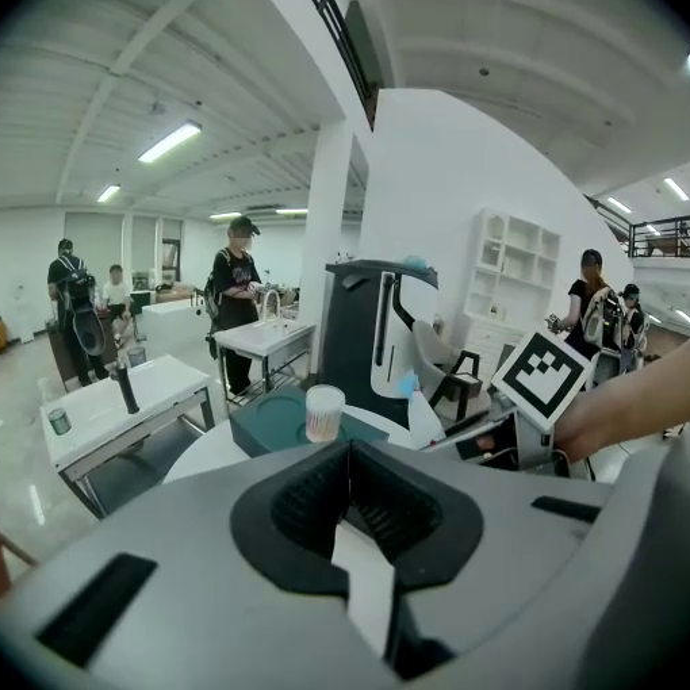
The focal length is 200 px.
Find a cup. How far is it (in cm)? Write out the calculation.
Pixel: (321, 411)
Endpoints: (306, 413), (341, 413)
Size in the image = 341 - 306 = 35 px
True size ≈ 5.2 cm
Distance from the camera = focal length · true size / size in the image = 200 · 5.2 / 35 = 29.7 cm
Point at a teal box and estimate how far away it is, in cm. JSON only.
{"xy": [267, 420], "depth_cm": 33.3}
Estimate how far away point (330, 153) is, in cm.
149.9
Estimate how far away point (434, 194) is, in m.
2.219
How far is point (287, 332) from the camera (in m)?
1.583
